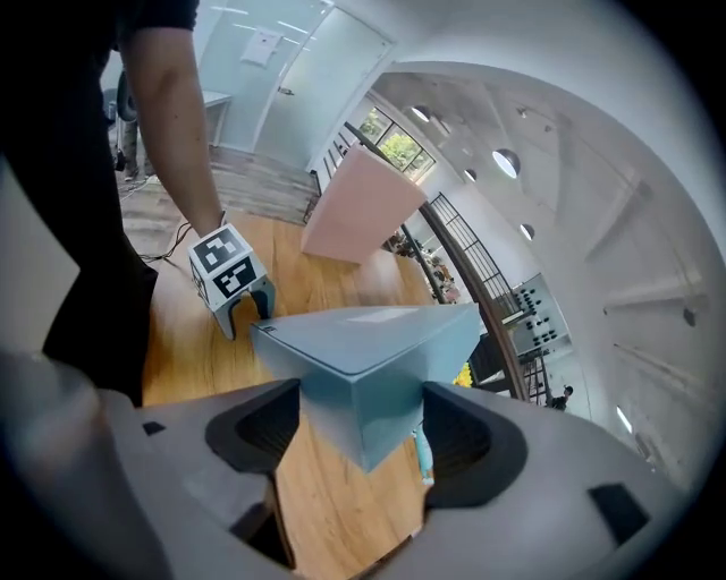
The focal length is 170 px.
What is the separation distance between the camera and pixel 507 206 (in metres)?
4.397

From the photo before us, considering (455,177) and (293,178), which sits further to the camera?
(455,177)

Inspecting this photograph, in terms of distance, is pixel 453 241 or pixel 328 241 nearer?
pixel 328 241

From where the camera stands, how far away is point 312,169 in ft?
7.755

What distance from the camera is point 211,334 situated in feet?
0.848

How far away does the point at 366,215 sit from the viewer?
1.397 ft

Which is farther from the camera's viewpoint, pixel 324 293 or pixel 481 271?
pixel 481 271

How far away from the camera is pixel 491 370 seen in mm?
3952

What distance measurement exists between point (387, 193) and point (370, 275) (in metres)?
0.305

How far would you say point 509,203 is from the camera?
4271mm

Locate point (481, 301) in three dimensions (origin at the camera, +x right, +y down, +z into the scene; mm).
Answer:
(575, 22, 732)

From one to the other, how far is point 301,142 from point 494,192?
6.341 m

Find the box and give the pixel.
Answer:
[364,350]

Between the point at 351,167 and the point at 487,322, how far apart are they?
2.718ft

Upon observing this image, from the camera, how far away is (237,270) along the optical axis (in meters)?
0.186

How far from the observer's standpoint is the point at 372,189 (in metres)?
0.357

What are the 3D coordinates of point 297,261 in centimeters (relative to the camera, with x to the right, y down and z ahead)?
(-18.3, -10.2, 46.1)

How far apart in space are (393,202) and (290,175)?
2.566 meters
